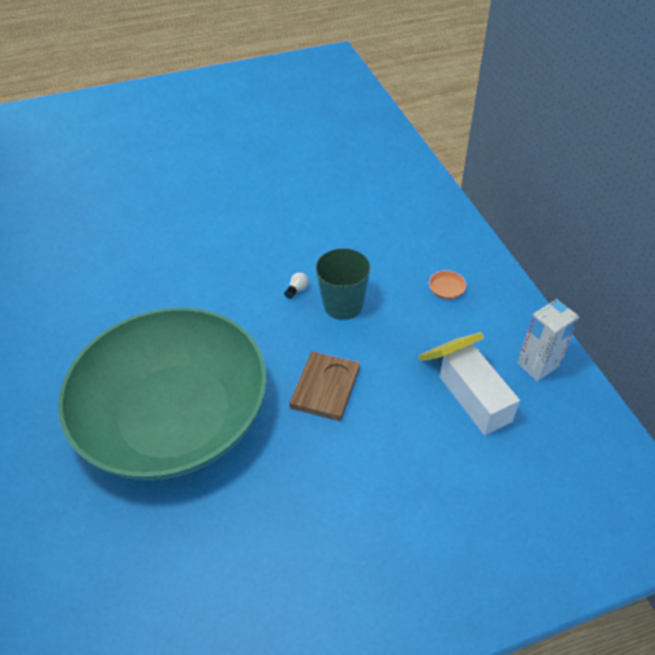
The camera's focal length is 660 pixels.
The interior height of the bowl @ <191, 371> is 5.4 cm.
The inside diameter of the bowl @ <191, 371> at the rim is 22.3 cm.
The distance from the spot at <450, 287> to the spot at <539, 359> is 18.0 cm.
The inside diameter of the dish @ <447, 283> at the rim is 4.8 cm.
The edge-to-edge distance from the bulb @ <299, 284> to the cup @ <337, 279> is 2.7 cm.
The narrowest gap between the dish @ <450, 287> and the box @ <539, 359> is 12.5 cm.
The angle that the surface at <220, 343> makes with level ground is 47°.
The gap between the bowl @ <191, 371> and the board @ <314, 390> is 3.9 cm.
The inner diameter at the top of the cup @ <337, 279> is 6.9 cm.
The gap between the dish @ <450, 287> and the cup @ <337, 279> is 9.3 cm.
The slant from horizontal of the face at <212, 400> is 0°.
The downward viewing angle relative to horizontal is 50°.
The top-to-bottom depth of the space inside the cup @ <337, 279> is 6.7 cm.
